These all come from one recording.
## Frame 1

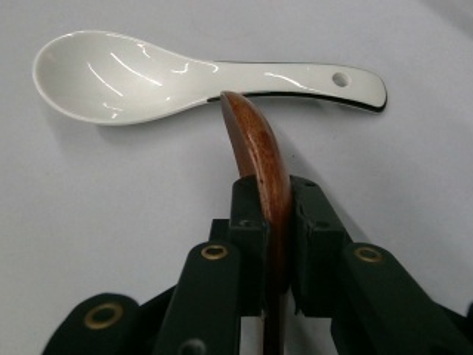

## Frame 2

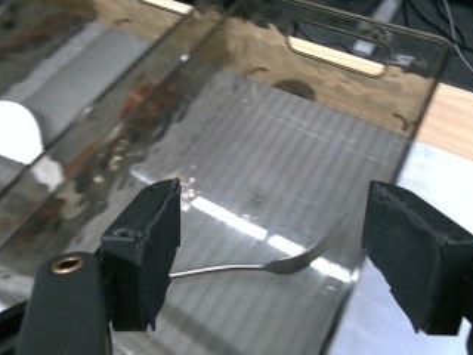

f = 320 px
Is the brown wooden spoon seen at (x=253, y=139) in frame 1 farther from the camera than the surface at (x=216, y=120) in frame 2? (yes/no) no
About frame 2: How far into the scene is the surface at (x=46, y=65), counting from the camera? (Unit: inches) 12.8
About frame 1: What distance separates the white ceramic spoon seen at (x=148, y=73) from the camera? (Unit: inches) 5.0
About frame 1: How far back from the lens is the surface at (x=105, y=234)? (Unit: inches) 4.6
